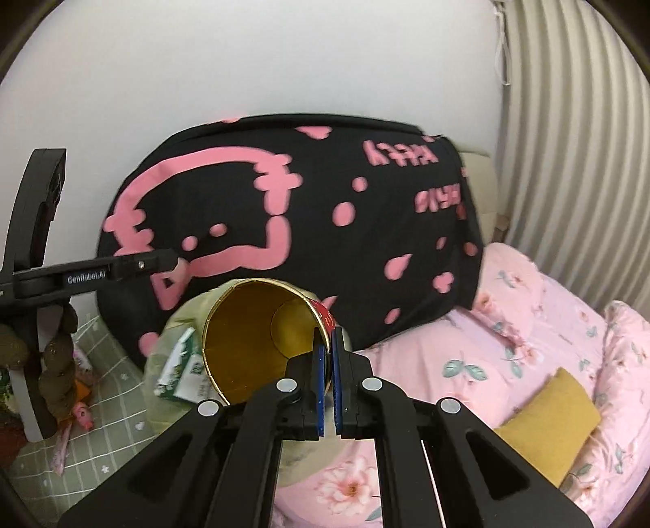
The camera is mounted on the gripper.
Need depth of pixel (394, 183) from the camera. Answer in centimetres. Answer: about 50.2 centimetres
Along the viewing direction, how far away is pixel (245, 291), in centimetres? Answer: about 13.2 centimetres
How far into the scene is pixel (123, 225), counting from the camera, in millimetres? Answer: about 282 millimetres
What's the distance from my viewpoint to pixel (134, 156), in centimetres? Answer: about 28.4 centimetres
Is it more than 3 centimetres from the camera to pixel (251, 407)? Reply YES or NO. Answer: YES
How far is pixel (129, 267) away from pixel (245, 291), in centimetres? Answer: about 9.3 centimetres
